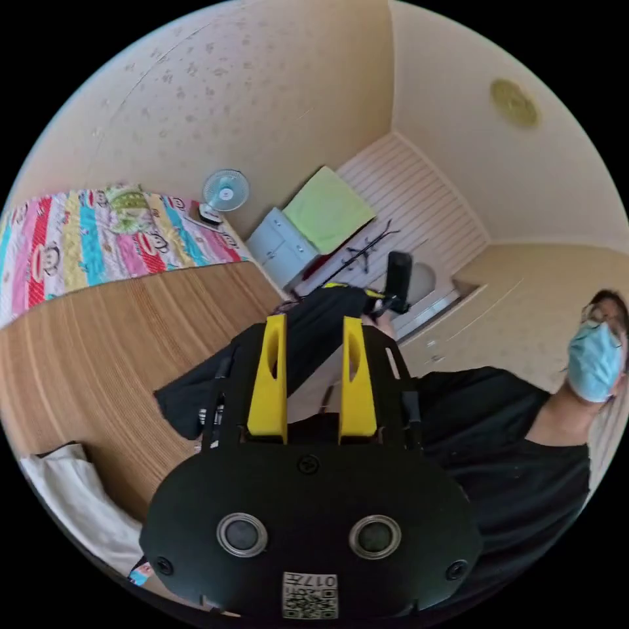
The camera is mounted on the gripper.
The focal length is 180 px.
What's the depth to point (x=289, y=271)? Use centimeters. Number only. 204.6
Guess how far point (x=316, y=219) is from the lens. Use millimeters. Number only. 1917
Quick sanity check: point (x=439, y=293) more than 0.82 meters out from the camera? yes
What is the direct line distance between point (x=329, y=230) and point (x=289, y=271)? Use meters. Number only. 0.650
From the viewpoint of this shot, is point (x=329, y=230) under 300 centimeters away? yes
